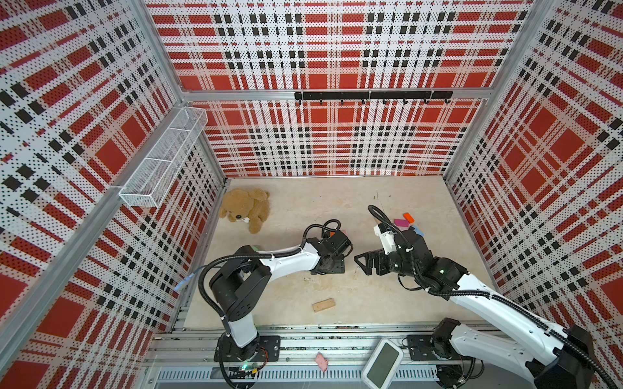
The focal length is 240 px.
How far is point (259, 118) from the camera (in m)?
1.01
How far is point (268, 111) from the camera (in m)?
0.99
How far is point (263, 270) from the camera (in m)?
0.47
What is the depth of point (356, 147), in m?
1.16
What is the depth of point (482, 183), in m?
1.01
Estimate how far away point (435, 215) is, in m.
1.07
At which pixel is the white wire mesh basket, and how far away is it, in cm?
(147, 185), 69.4 cm
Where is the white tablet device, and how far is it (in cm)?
(386, 358), 69.1 cm
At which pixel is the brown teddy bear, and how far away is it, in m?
(251, 207), 0.957 m
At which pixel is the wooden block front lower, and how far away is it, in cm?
(323, 304), 83.0 cm
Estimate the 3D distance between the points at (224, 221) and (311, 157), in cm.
51.0
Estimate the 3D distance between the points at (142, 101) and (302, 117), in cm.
54.9
